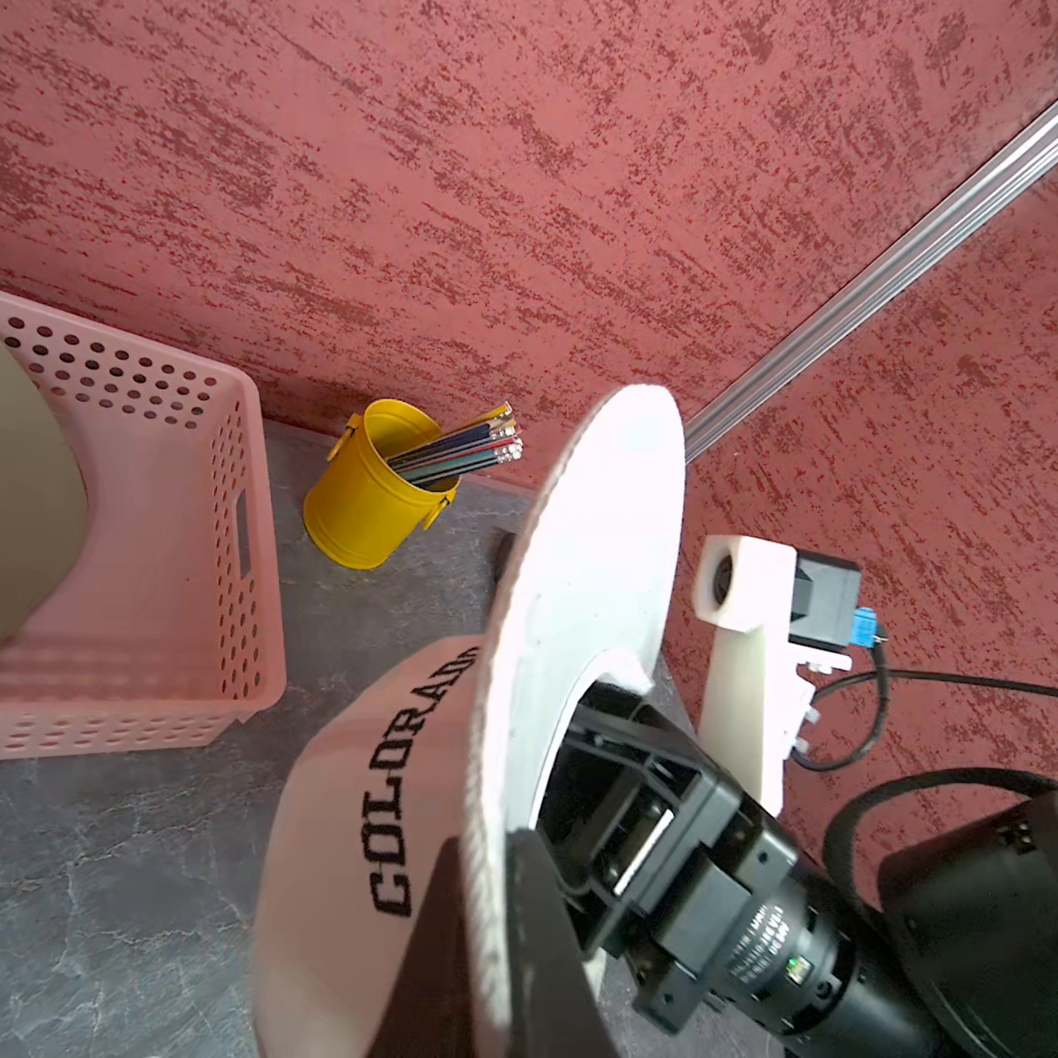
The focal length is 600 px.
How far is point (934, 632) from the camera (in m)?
0.624
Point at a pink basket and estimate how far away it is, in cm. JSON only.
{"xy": [146, 655], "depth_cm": 38.4}
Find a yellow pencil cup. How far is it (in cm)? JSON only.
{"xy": [364, 509], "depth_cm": 49.0}
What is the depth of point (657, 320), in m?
0.653
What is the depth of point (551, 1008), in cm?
6.2
